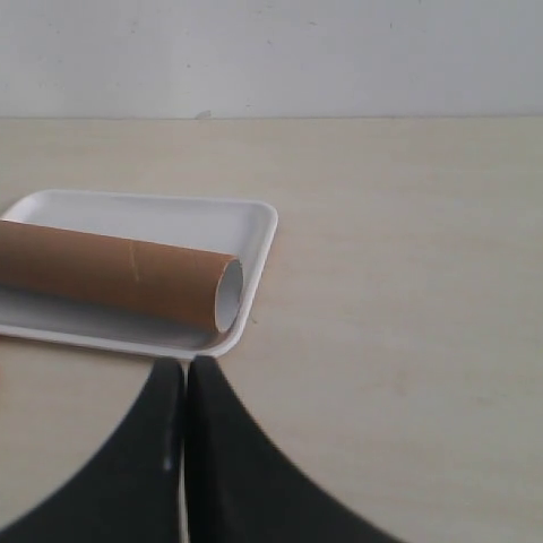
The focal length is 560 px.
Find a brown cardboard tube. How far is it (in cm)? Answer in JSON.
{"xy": [184, 285], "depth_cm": 35.6}
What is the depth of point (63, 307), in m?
0.432
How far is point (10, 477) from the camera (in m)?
0.318
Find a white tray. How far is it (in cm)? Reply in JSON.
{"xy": [234, 226], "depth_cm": 49.5}
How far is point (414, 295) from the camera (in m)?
0.397
